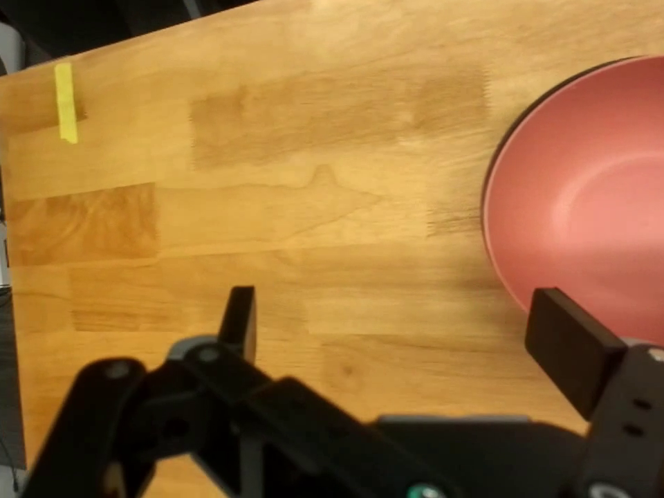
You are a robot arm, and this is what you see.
* **less depth (the surface at <28, 146> vs the surface at <195, 218>):** the surface at <195, 218>
* **distance from camera to the surface at <390, 214>:** 424 mm
* **Euclidean the surface at <591, 328>–the surface at <225, 70>:** 421 mm
* **the surface at <93, 139> depth value:** 532 mm
* **the surface at <591, 328> depth (from camera):** 134 mm
* **the surface at <77, 454> distance from viewpoint:** 81 mm
* **the surface at <225, 70> z-depth:** 472 mm
